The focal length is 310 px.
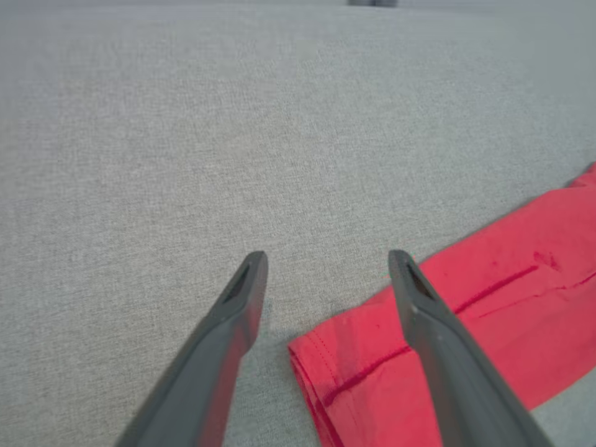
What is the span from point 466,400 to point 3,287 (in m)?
0.25

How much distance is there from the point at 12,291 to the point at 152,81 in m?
0.18

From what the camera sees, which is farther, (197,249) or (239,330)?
(197,249)

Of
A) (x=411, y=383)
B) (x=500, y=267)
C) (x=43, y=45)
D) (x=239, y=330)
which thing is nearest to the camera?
(x=239, y=330)

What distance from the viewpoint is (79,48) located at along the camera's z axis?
268mm

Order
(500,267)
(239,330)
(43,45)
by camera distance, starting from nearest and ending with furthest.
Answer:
(239,330) < (500,267) < (43,45)

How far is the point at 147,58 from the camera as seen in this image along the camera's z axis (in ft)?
0.88

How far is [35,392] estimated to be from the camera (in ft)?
0.58

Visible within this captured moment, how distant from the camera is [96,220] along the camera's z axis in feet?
0.69

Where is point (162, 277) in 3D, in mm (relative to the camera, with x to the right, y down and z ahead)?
(-84, 34, 202)

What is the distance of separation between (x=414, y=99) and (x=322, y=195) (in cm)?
14.1

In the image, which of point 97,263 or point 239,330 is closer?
point 239,330

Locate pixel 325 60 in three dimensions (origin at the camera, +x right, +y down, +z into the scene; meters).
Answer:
(0.026, -0.154, 0.285)

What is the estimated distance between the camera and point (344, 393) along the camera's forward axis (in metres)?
0.18

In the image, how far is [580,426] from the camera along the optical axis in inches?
8.29

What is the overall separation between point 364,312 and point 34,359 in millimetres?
190

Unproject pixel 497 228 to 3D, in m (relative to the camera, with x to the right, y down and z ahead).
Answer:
(0.158, 0.005, 0.227)

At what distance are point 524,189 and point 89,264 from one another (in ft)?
1.12

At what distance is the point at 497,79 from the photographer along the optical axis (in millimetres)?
308

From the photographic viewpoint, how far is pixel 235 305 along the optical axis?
82 millimetres

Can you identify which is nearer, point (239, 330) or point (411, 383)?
point (239, 330)

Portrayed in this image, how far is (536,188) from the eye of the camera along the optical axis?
10.14 inches

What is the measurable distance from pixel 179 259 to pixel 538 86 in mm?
411
